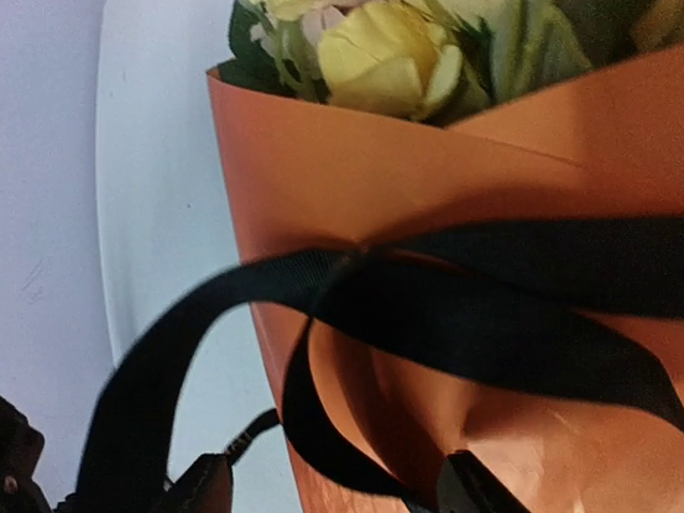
The point at [426, 394] vs the point at [557, 125], which is nearer the lens? Answer: point at [557, 125]
Give me the depth of the point at [611, 99]. [centimeters] Number only. Answer: 6.6
How much distance separates the camera from the point at [356, 105]? [centimeters] Number only. Answer: 11.2
Next, the distance between the point at [426, 394] and the point at [356, 105]. [centimeters] Number only. Answer: 7.9
Please estimate how far the point at [376, 467] lies from the point at [157, 511]. [centimeters] Number only. Answer: 6.4
what is distance of the point at [157, 511] to the camera
[centimeters] Number only. Answer: 6.6
From where the camera is, is the point at [526, 382] the more distant one compared to the point at [376, 467]? (Y/N) Answer: N
